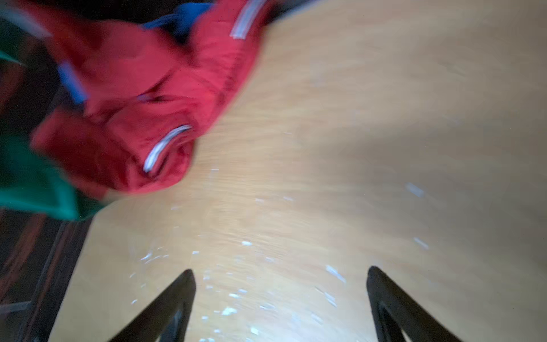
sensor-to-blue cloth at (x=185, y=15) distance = 39 cm.
